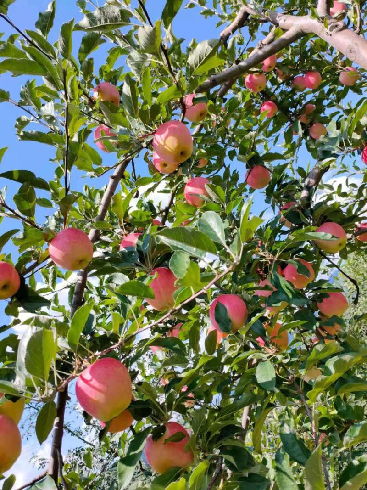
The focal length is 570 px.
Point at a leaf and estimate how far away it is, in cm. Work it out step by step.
Pixel: (79, 323)
Edge pixels: (70, 346), (89, 300)
Apparent span = sqrt((89 - 70)^2 + (346 - 300)^2) = 50 px
Physical span: about 6.5 cm
Depth = focal length * physical span / apparent span = 570 * 6.5 / 50 = 74.1 cm
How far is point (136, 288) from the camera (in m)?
0.78
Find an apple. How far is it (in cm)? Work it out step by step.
Pixel: (104, 389)
Edge pixels: (99, 419), (110, 357)
Apparent span = sqrt((110 - 99)^2 + (419 - 357)^2) = 63 px
Physical span: about 8.6 cm
Depth = focal length * physical span / apparent span = 570 * 8.6 / 63 = 77.8 cm
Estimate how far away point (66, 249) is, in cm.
91.6
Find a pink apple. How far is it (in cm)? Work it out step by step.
Pixel: (71, 249)
Edge pixels: (49, 244), (92, 254)
Apparent span = sqrt((92 - 49)^2 + (254 - 244)^2) = 44 px
Physical span: about 7.2 cm
Depth = focal length * physical span / apparent span = 570 * 7.2 / 44 = 93.3 cm
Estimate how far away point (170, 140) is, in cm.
101.1
